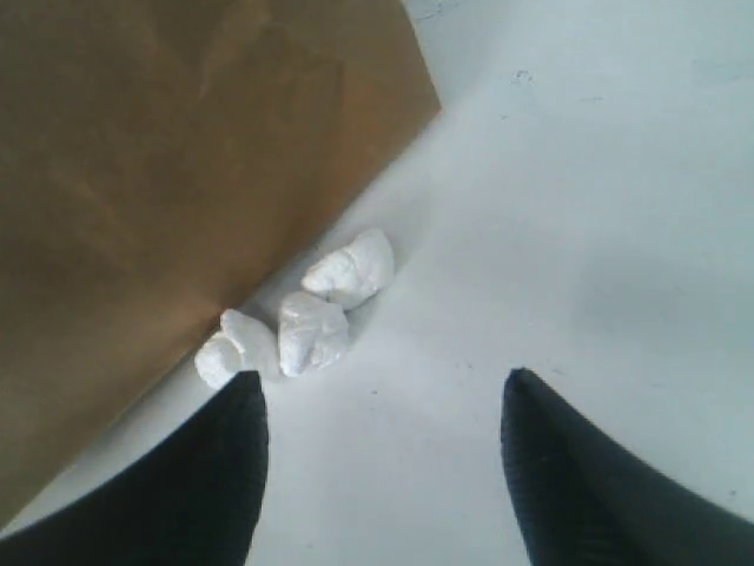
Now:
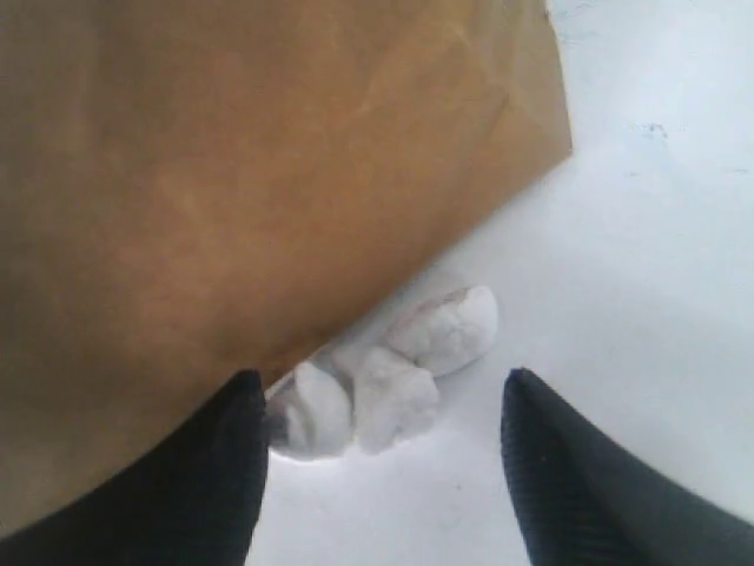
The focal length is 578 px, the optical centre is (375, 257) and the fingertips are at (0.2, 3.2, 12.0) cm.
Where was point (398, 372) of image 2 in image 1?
[313, 310]
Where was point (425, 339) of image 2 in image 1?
[334, 280]
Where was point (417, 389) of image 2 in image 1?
[331, 322]
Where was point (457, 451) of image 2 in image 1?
[369, 366]
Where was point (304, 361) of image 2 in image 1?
[229, 308]
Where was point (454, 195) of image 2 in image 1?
[326, 156]
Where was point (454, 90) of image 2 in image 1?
[282, 64]
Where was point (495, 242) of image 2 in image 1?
[389, 193]
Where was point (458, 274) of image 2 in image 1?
[360, 223]
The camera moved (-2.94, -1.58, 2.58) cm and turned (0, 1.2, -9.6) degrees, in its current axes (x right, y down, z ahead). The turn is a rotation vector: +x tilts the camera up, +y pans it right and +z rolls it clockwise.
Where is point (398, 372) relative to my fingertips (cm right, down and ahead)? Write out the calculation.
Same point in image 1: (313, 310)
Lens distortion: small
Corrected for the turn = (313, 310) rotated by (0, -1.2, 9.6) degrees = (293, 298)
Parallax in x = 293 - 398 = -105 px
Pixels from centre = 293 - 375 = -82 px
Depth = (focal length × move right - pixels from centre × move ahead) / parallax = (578 × (-2.94) - (-82) × 2.58) / (-105) = (-1699.32 - (-211.56)) / (-105) = -1487.76 / (-105) = 14.2 cm
Right of the camera = (x - centre x) × depth / focal length = (398 - 375) × 14.2 / 578 = 0.6 cm
Down from the camera = (y - centre y) × depth / focal length = (372 - 257) × 14.2 / 578 = 2.8 cm
Offset = (right, down, depth) - fingertips = (0.6, 2.8, 14.2) - (0.2, 3.2, 12.0) = (0.4, -0.4, 2.2) cm
Between the fingers? no
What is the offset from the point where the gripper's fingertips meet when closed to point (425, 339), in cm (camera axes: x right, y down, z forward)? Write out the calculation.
Same point in image 1: (334, 280)
Lens distortion: small
Corrected for the turn = (334, 280) rotated by (0, -1.2, 9.6) degrees = (319, 272)
Parallax in x = 319 - 425 = -106 px
Pixels from centre = 319 - 375 = -56 px
Depth = (focal length × move right - pixels from centre × move ahead) / parallax = (578 × (-2.94) - (-56) × 2.58) / (-106) = (-1699.32 - (-144.48)) / (-106) = -1554.84 / (-106) = 14.7 cm
Right of the camera = (x - centre x) × depth / focal length = (425 - 375) × 14.7 / 578 = 1.3 cm
Down from the camera = (y - centre y) × depth / focal length = (339 - 257) × 14.7 / 578 = 2.1 cm
Offset = (right, down, depth) - fingertips = (1.3, 2.1, 14.7) - (0.2, 3.2, 12.0) = (1.1, -1.1, 2.7) cm
Between the fingers? no
